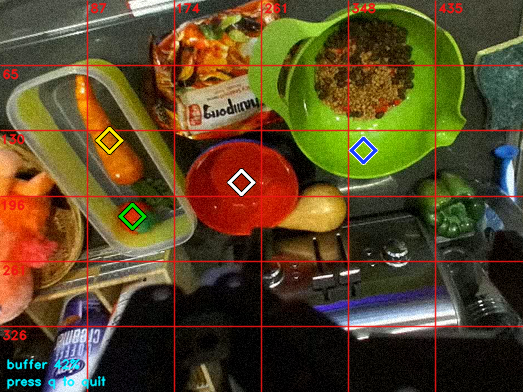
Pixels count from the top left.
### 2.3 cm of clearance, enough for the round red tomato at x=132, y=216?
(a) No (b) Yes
a

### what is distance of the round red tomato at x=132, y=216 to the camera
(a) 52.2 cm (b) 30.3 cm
a

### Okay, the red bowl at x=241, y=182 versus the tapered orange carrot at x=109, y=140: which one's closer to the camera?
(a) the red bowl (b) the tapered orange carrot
b

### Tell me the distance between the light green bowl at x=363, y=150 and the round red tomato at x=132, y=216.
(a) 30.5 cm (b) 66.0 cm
a

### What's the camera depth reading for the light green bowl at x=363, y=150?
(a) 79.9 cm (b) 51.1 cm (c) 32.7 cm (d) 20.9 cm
b

